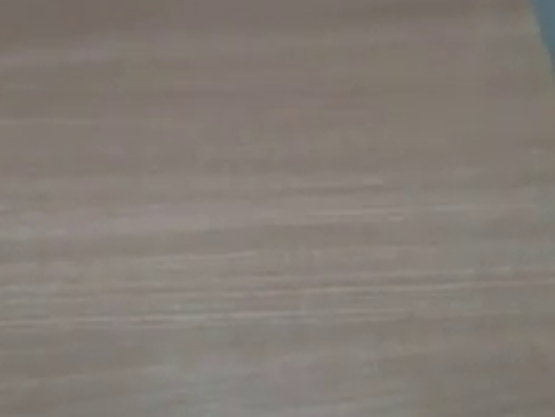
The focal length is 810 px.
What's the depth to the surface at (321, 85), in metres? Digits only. 0.529
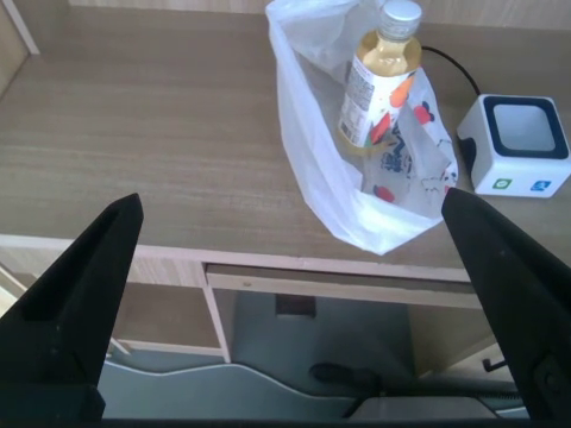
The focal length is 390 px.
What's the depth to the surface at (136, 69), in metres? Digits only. 0.577
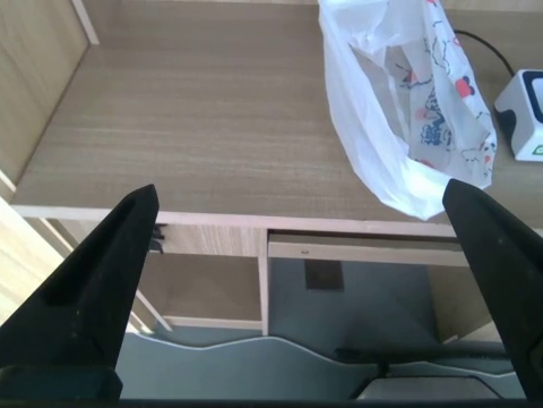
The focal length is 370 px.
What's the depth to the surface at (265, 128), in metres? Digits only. 0.520
